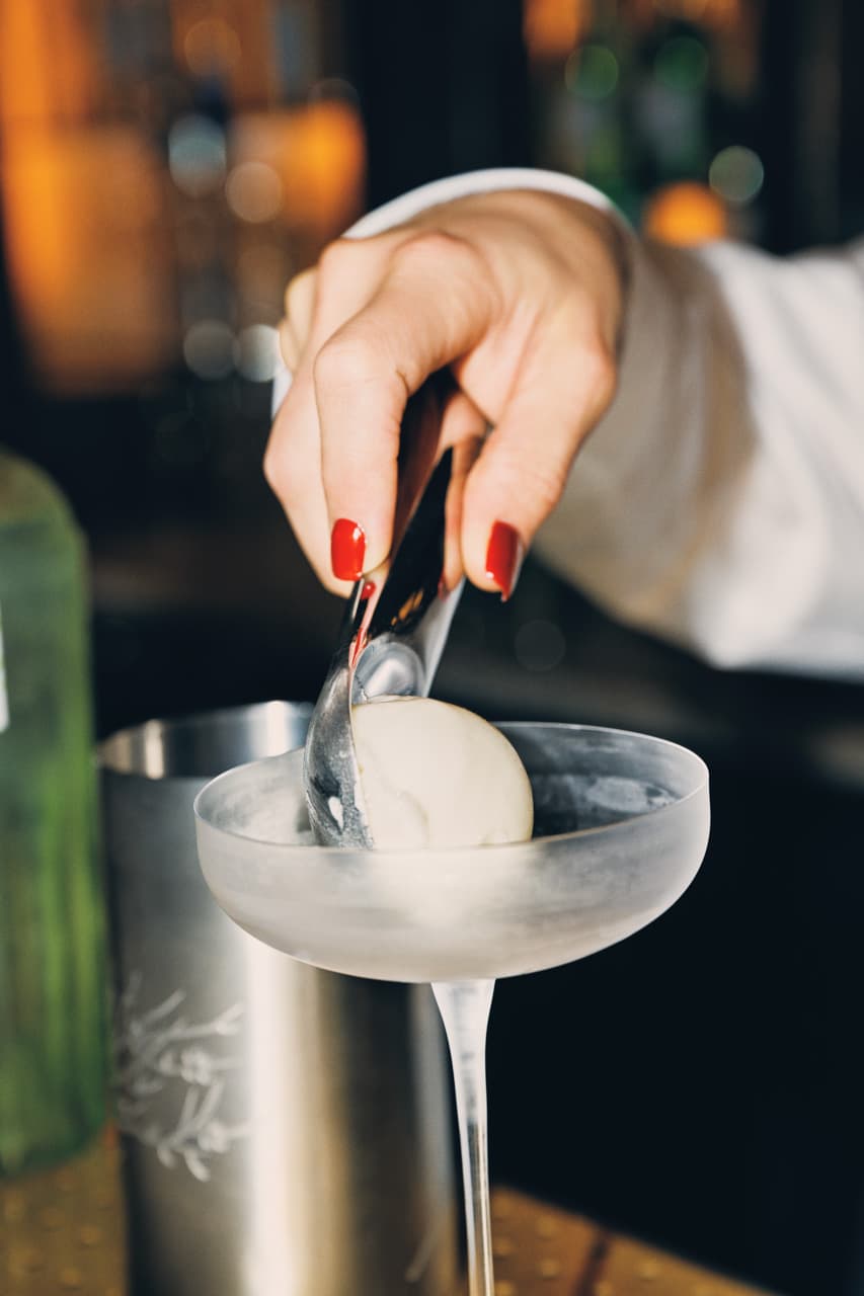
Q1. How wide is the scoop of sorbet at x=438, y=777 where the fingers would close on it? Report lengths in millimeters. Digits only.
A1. 39

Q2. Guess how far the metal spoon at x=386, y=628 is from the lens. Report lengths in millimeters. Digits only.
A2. 448

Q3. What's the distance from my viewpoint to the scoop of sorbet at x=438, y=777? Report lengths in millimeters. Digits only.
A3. 429

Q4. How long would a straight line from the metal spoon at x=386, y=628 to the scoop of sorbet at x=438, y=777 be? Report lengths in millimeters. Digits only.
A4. 36

